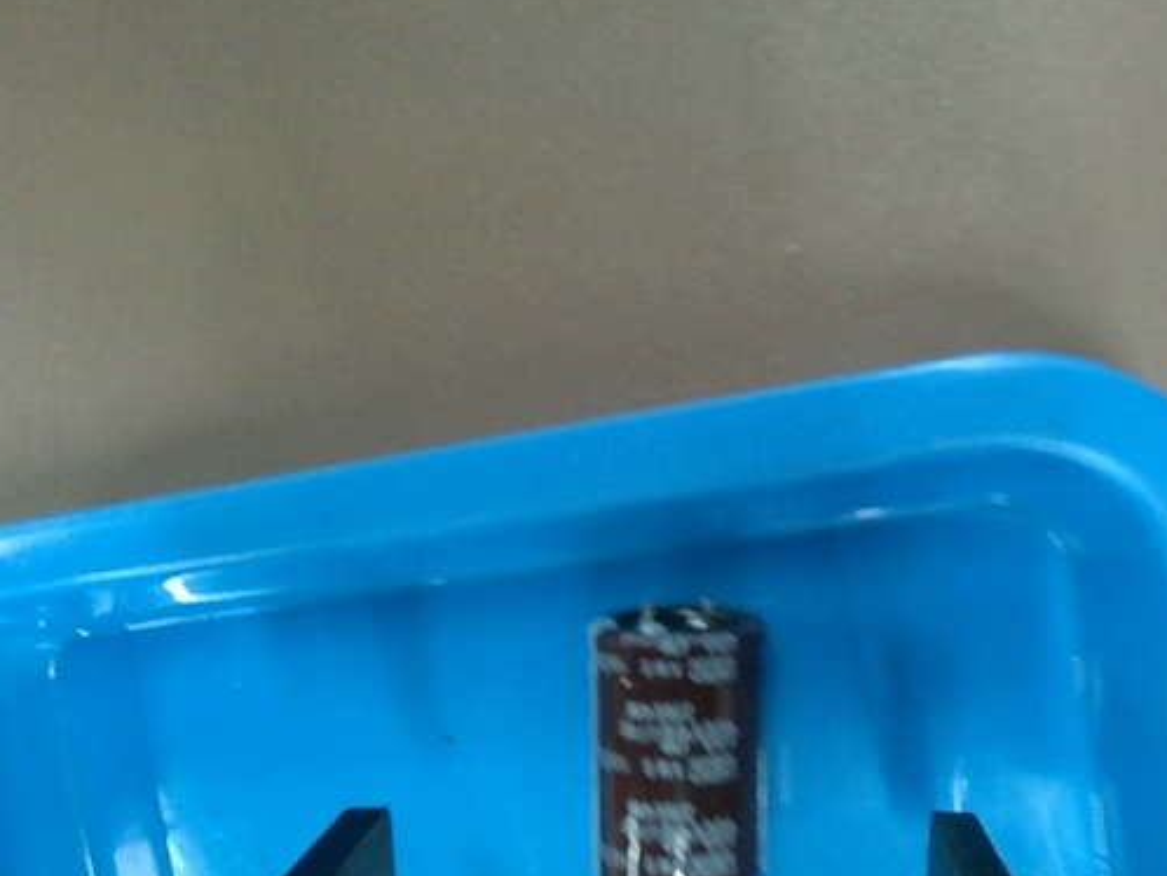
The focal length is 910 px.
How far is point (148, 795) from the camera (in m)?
0.198
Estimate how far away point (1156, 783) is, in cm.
14.3
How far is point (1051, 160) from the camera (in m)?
0.152
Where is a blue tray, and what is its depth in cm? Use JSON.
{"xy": [1004, 558], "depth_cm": 15.7}
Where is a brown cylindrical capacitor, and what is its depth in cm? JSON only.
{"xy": [676, 668], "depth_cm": 14.2}
